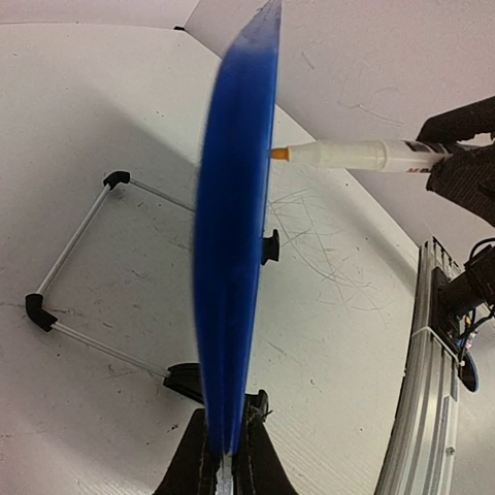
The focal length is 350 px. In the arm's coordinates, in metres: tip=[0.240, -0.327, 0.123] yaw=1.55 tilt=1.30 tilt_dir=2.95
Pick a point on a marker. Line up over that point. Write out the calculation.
Marker: at (407, 157)
Where the gripper would land: (117, 463)
Gap right in the image ≈ 0.017 m
Gap up in the image ≈ 0.053 m
Image right, in the arm's axes = (cos(yaw), sin(yaw)) = (cos(1.55), sin(1.55)) = (0.021, 1.000)
Image up, in the arm's axes = (-sin(yaw), cos(yaw)) = (-1.000, 0.021)
Move = gap right × image right + gap up × image up = 0.017 × (0.021, 1.000) + 0.053 × (-1.000, 0.021) = (-0.053, 0.018) m
New position = tip + move = (0.240, -0.327) + (-0.053, 0.018) = (0.187, -0.309) m
Length of the move = √((-0.053)² + 0.018²) = 0.056 m
Lined up before moving (within 0.02 m)? 0.056 ≥ 0.02, so no
